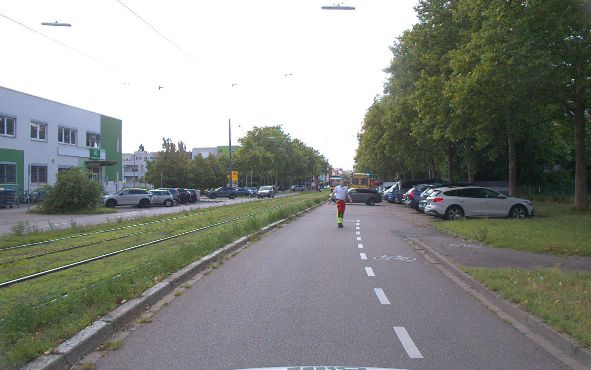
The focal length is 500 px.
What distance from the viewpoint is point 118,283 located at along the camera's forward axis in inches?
284

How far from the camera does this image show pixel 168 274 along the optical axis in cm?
788

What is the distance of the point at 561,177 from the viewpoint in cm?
4619

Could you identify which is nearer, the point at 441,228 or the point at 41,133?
the point at 441,228

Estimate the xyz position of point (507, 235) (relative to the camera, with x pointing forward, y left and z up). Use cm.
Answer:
(1278, -531, -130)

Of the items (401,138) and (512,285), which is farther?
(401,138)

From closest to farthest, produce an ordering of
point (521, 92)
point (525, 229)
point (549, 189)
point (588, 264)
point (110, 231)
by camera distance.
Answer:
1. point (588, 264)
2. point (525, 229)
3. point (110, 231)
4. point (521, 92)
5. point (549, 189)

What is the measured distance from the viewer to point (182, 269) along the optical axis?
811 cm

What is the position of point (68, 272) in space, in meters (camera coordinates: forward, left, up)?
(8.98, 4.20, -1.56)

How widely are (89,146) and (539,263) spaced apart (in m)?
53.0

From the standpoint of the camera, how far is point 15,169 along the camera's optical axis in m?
42.5

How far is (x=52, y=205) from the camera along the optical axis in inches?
1243

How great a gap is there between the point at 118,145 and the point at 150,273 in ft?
189

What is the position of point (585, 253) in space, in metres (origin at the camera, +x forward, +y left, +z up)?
(10.29, -5.90, -1.42)

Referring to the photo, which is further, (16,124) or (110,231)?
(16,124)

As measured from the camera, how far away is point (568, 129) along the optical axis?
91.7 ft

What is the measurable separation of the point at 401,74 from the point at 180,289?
26.9m

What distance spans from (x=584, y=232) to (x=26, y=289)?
12425 millimetres

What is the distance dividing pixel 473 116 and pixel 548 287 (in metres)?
19.5

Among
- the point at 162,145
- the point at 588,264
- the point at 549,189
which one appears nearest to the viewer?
the point at 588,264

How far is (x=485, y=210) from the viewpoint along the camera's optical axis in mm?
21392

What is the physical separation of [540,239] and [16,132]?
43.4 m

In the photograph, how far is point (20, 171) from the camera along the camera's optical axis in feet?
141
